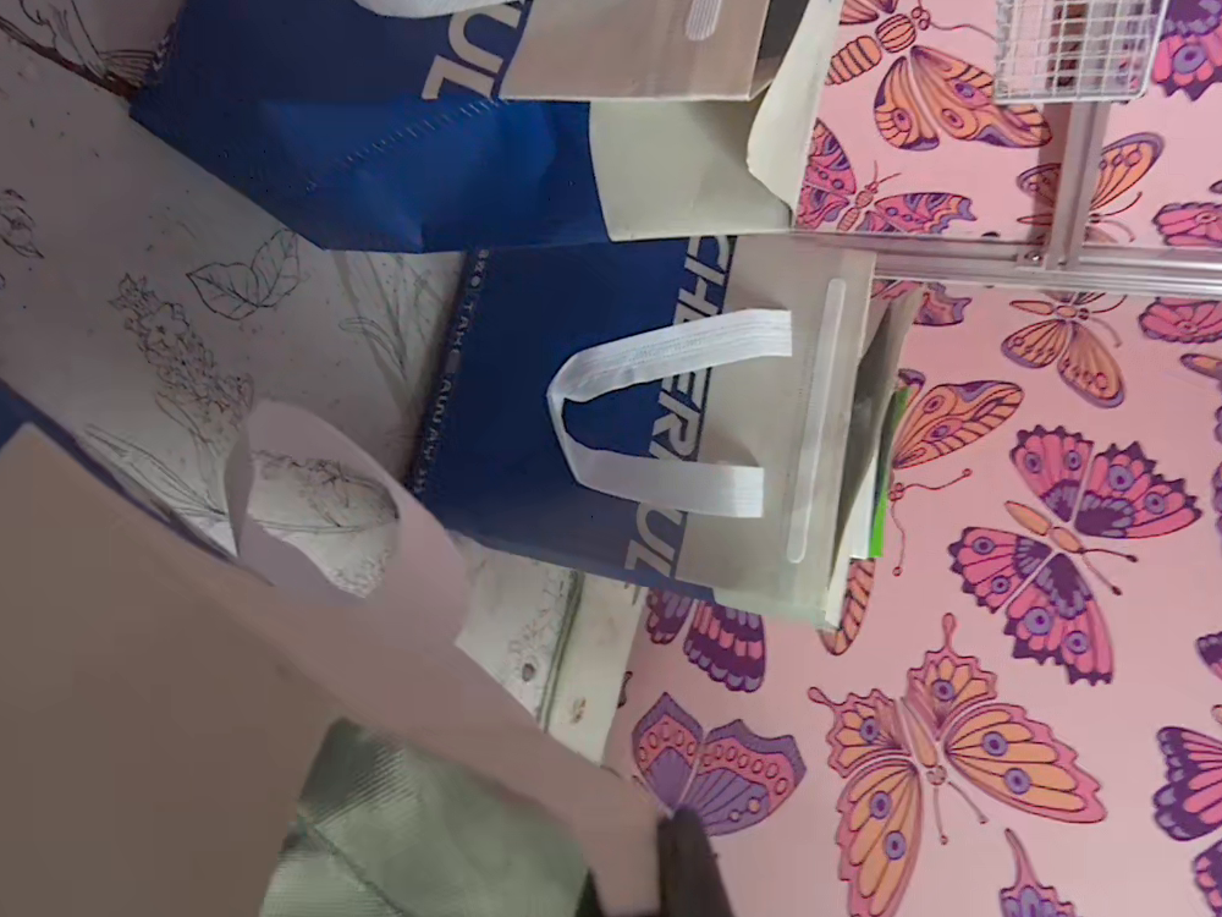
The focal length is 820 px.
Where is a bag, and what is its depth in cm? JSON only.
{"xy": [702, 484], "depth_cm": 44.8}
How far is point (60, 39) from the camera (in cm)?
31.7
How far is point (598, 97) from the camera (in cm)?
25.6
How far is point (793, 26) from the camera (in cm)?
26.4
